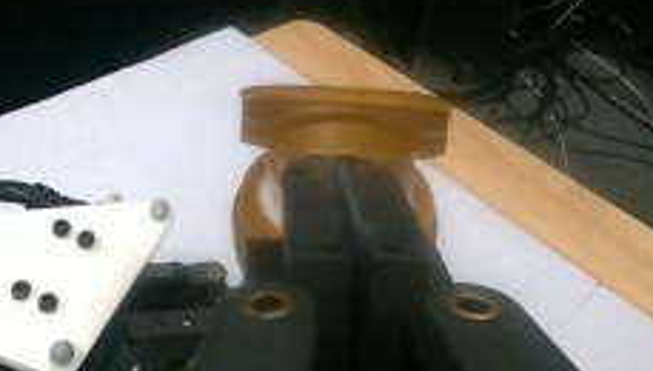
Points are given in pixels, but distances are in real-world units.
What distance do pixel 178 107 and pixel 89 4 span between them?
0.60 meters

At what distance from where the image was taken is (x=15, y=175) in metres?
0.43

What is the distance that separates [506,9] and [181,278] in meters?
1.47

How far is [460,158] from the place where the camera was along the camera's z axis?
0.52 metres

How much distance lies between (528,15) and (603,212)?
54.88 inches

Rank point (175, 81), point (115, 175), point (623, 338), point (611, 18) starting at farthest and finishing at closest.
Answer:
1. point (611, 18)
2. point (175, 81)
3. point (115, 175)
4. point (623, 338)

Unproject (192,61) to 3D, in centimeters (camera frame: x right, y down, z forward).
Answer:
(-12.2, -11.2, 55.5)

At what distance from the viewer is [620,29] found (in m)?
1.87

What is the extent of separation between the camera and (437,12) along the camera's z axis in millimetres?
1556

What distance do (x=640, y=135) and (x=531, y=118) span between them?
27.9 cm

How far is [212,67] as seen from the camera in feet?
1.81

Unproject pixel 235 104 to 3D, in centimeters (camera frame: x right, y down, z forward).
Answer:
(-7.7, -6.8, 51.5)

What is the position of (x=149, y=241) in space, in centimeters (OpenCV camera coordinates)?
(-4.9, 1.5, 16.8)

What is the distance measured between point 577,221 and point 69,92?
0.42 meters

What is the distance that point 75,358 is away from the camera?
0.471 feet

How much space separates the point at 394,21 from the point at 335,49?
99.4 centimetres

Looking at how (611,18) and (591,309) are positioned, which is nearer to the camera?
(591,309)

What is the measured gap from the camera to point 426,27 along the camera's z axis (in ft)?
5.10

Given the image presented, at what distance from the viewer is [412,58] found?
1.59 m

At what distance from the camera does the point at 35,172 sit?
0.43m

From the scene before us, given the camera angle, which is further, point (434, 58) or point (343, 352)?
point (434, 58)

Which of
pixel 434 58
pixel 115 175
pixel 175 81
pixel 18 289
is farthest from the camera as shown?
pixel 434 58

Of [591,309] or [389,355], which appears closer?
[389,355]
